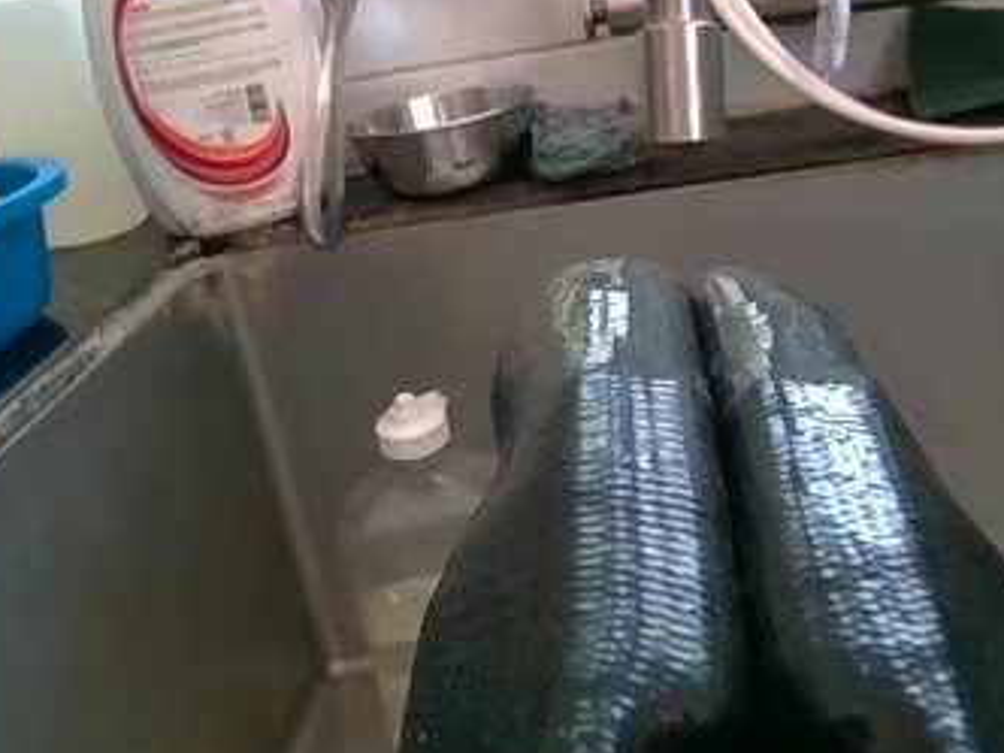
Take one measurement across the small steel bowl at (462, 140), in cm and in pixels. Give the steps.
Actual span ≈ 7.3 cm
Endpoints: (361, 156), (528, 130)
Span in the image = sqrt((528 - 361)^2 + (156 - 130)^2) = 169 px
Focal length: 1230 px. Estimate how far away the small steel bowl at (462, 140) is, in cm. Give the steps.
Depth = focal length * actual span / span in the image = 1230 * 7.3 / 169 = 53.1 cm
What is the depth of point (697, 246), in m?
0.514
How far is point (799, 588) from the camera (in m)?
0.062
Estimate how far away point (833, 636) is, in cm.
6.0
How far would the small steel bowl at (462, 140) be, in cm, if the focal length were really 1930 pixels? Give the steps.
Depth = focal length * actual span / span in the image = 1930 * 7.3 / 169 = 83.4 cm
